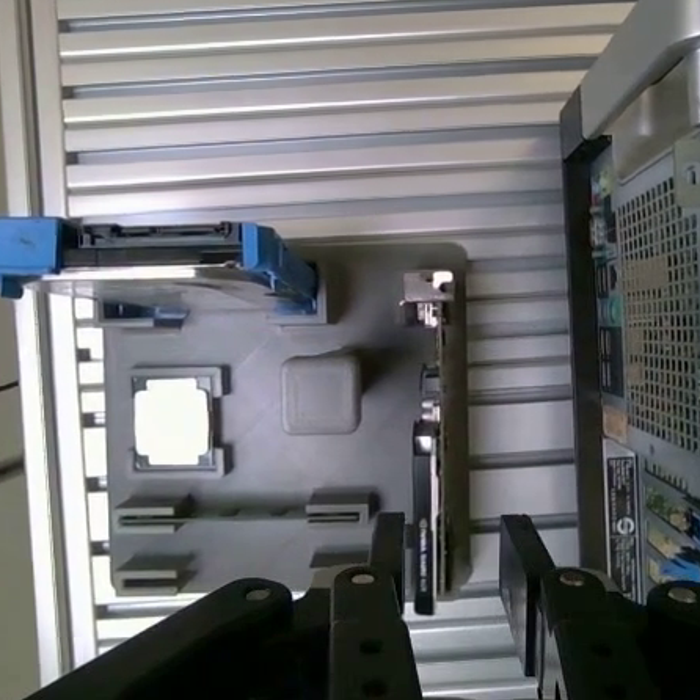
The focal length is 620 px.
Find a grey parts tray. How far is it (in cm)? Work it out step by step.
Location: (269, 501)
Edges: (107, 422), (466, 415)
Span in the image = √((466 - 107)² + (422 - 415)²) = 359 px
Actual span ≈ 21.3 cm
Distance = focal length × actual span / span in the image = 620 × 21.3 / 359 = 36.8 cm
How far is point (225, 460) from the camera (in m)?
0.363
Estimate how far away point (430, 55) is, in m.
0.370
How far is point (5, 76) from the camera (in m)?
0.371
